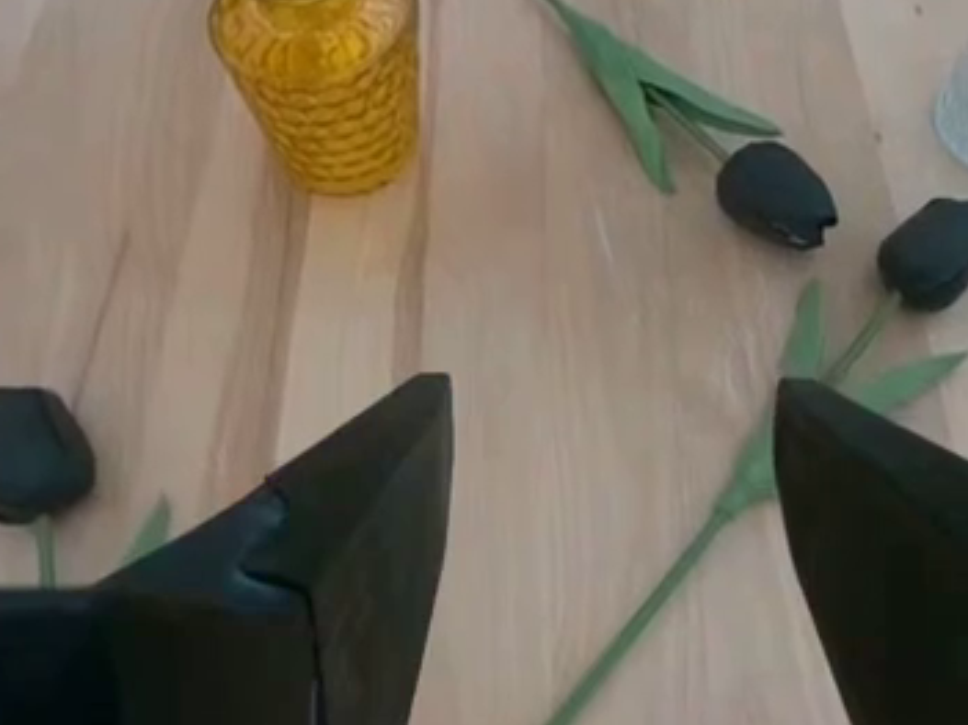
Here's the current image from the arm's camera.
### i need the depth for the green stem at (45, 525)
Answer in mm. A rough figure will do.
284 mm

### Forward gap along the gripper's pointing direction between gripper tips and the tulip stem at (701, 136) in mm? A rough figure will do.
261 mm

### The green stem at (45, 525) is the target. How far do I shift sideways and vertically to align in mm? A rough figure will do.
left: 169 mm, then down: 126 mm

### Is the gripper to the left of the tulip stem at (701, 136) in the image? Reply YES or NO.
YES

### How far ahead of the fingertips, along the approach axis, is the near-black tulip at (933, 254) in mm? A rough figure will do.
197 mm

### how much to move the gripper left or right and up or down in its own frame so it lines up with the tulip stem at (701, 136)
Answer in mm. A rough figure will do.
right: 56 mm, then down: 27 mm

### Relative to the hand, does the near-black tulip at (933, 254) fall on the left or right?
right

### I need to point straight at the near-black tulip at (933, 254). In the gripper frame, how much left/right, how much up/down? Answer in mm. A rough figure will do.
right: 128 mm, then down: 54 mm

